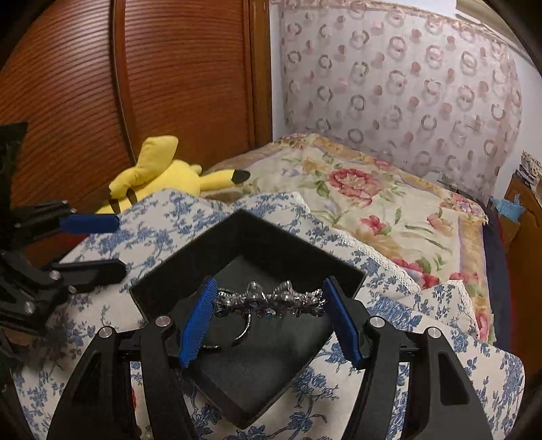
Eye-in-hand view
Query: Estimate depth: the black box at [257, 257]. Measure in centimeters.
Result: Around 20.3 centimeters.
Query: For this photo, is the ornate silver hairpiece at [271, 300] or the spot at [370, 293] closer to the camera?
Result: The ornate silver hairpiece at [271, 300] is the nearer one.
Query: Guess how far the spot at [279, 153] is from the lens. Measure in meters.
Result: 1.055 meters.
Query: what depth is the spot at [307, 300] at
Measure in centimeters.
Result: 10.4 centimeters from the camera.
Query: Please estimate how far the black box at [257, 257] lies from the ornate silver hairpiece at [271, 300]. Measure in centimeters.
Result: Approximately 9.8 centimeters.
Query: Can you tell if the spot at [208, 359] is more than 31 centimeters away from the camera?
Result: No
